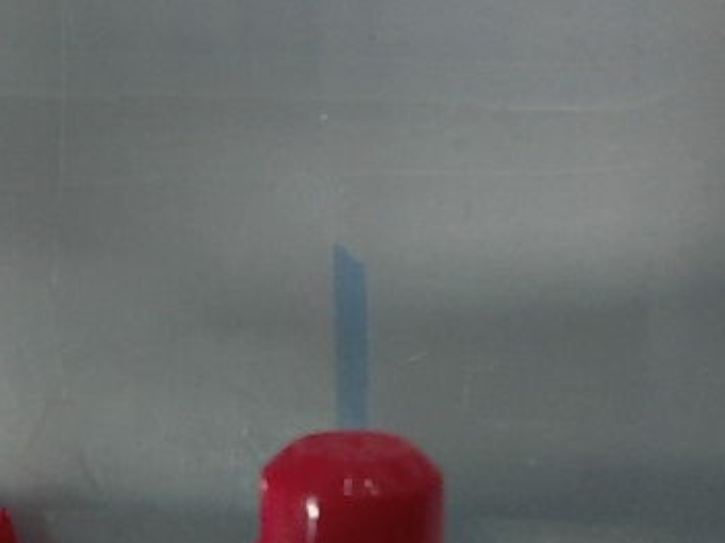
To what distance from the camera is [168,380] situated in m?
0.295

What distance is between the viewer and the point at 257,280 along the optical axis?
0.964 feet

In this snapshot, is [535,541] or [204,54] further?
[535,541]

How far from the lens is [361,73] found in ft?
0.953

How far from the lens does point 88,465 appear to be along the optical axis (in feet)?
0.968

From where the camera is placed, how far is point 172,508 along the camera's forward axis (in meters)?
0.298

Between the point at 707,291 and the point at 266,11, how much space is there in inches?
6.28

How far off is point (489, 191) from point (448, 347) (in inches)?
1.94

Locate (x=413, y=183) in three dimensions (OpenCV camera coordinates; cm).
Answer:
(1.5, -2.7, 29.5)

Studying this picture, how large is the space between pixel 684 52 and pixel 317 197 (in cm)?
11.7

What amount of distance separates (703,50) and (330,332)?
0.140 metres

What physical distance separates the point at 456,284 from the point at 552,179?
4.3 cm

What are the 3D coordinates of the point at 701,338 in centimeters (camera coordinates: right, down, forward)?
(10.5, 2.1, 30.6)

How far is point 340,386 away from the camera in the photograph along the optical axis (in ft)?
0.980

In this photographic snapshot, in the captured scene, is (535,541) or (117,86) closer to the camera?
(117,86)

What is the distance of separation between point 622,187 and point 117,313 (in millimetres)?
159

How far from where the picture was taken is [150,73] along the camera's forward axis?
28.6 cm

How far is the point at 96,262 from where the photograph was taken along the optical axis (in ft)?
0.951

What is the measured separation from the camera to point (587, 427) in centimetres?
30.6

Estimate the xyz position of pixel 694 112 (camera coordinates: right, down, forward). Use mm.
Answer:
(99, -47, 299)
